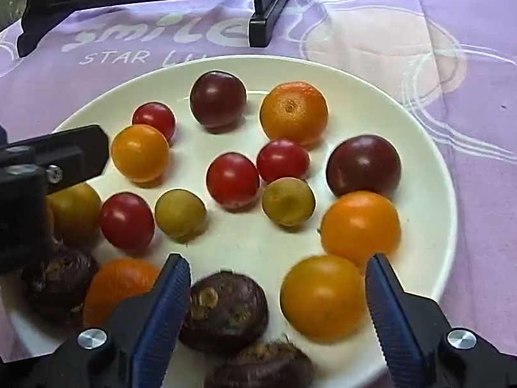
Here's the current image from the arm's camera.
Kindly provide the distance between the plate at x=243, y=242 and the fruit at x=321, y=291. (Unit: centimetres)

around 7.0 cm

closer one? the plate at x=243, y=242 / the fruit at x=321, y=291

the fruit

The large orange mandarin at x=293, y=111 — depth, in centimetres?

around 24.2 cm

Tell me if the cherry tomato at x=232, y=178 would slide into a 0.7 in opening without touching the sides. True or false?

false

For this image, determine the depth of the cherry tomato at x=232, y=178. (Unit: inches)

around 8.3 in

